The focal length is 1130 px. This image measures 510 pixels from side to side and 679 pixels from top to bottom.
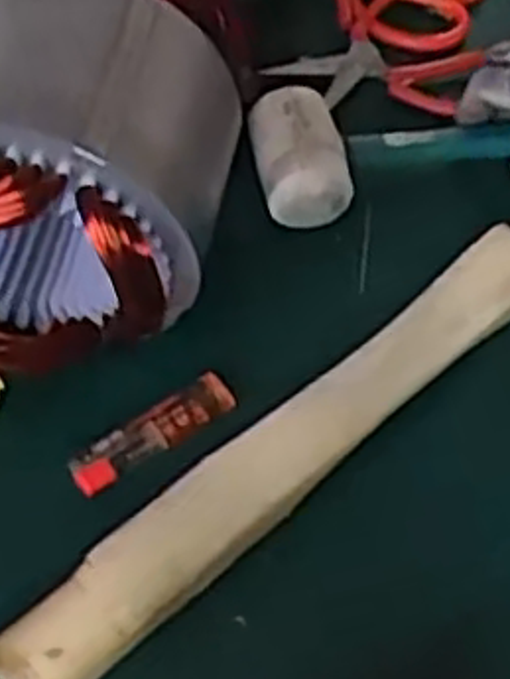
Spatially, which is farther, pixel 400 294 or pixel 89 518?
pixel 400 294

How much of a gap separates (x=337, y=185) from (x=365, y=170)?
1.17 inches

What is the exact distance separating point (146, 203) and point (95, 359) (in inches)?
4.11

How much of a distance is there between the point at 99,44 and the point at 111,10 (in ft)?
0.056

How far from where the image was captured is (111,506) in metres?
0.537

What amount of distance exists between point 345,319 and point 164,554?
18.5 cm

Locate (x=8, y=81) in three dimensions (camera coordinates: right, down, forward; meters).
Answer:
(-0.100, -0.105, 0.467)

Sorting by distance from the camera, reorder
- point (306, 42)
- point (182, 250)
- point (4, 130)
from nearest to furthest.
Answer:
1. point (4, 130)
2. point (182, 250)
3. point (306, 42)

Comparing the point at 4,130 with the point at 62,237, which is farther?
the point at 62,237

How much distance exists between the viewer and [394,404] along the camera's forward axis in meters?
0.550

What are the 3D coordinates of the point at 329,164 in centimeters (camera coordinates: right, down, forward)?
(3.9, -9.2, 60.0)

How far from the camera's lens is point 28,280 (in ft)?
1.814

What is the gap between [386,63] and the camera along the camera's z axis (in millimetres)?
682

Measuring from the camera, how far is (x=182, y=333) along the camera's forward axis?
22.84 inches

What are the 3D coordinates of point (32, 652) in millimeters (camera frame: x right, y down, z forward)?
(-93, 131, 471)

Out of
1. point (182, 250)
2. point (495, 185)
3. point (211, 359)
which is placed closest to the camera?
point (182, 250)

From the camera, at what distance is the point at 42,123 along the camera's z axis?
0.463 m

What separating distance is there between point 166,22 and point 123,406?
0.609 feet

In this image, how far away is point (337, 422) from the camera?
53.8 centimetres

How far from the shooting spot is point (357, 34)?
0.695 m

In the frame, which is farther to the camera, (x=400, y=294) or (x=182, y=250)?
(x=400, y=294)

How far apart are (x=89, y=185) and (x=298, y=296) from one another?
0.169m

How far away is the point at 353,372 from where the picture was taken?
55.4cm
